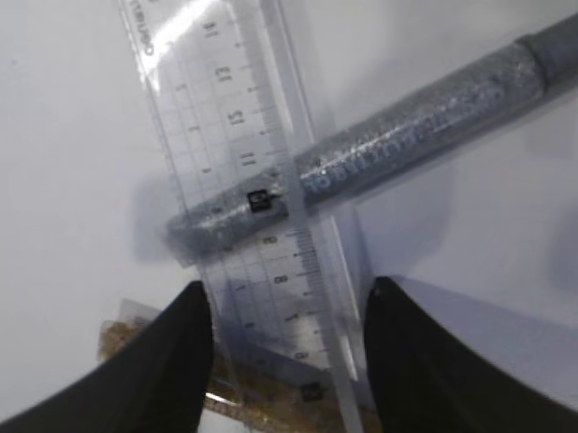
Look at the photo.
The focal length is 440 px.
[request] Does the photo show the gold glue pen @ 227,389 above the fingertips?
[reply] No.
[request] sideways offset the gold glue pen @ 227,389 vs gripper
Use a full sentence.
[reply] To be in line with the gold glue pen @ 227,389, the fingertips should slide 1.6 cm to the left.
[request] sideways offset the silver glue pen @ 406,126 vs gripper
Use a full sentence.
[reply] To be in line with the silver glue pen @ 406,126, the fingertips should slide 2.7 cm to the right.
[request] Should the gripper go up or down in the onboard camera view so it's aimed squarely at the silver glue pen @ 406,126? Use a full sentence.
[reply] To point straight at the silver glue pen @ 406,126, the robot's hand shifts in its camera picture up.
